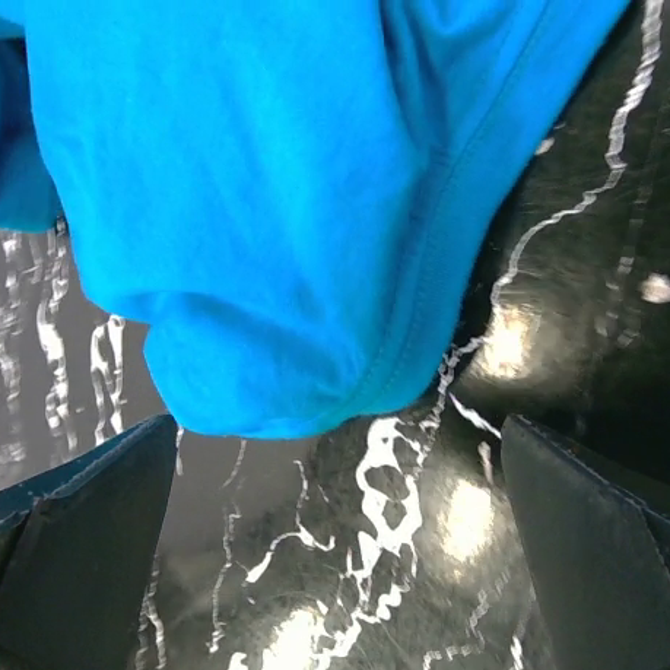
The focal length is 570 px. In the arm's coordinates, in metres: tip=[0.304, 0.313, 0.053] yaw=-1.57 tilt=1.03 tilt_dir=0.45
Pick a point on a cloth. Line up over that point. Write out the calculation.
Cloth: pixel (280, 178)
Spot straight below the gripper: (408, 418)
Error right in the image ≈ -0.007 m
Error up in the image ≈ 0.063 m
Image right, in the arm's axes = (cos(yaw), sin(yaw)) = (cos(-1.57), sin(-1.57)) = (0.001, -1.000)
Image up, in the arm's axes = (-sin(yaw), cos(yaw)) = (1.000, 0.001)
Move = error right · image right + error up · image up = -0.007 · (0.001, -1.000) + 0.063 · (1.000, 0.001) = (0.063, 0.007) m
Goal = tip + move = (0.304, 0.313) + (0.063, 0.007) = (0.367, 0.320) m
Length of the move = √(0.063² + 0.007²) = 0.063 m
Lined up already (within 0.02 m)? 0.063 ≥ 0.02, so no
